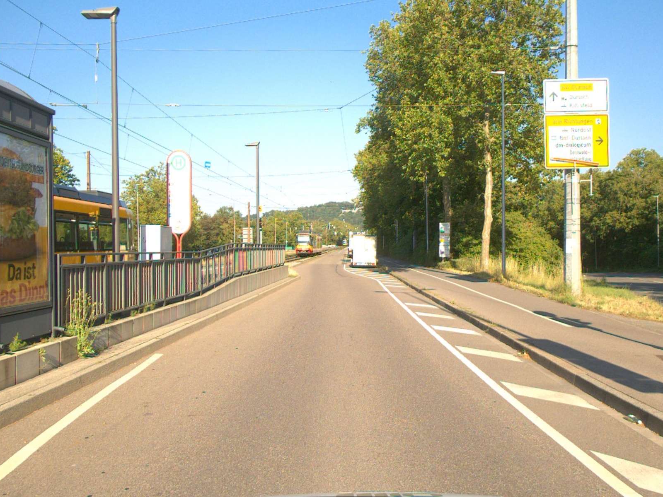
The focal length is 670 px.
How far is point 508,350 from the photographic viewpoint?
10.5 metres

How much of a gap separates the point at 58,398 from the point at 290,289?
18.3m

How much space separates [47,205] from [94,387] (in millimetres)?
2103

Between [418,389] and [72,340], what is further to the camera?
[72,340]

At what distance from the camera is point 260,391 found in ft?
24.1

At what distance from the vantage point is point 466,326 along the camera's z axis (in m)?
13.9

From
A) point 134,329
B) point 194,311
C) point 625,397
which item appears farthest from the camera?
point 194,311

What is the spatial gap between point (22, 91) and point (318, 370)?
4.76 m

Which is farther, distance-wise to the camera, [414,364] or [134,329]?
[134,329]

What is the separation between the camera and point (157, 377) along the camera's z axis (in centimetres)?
800

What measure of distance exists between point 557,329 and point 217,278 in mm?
8551

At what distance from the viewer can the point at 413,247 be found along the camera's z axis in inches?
2765

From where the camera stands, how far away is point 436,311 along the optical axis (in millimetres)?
17179

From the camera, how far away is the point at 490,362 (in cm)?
926

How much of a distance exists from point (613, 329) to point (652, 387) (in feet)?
20.9

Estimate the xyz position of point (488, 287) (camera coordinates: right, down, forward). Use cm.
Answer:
(590, 141, 2496)

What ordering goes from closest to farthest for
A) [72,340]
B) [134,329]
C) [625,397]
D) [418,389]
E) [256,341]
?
[625,397], [418,389], [72,340], [134,329], [256,341]

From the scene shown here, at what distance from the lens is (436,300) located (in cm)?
2093

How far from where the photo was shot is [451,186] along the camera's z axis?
49.4 m

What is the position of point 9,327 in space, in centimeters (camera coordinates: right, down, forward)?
(-331, 77, 699)

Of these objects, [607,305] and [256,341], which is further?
[607,305]

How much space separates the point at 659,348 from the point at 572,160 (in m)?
11.2

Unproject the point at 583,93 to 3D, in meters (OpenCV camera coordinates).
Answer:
(7.83, -4.59, 20.54)
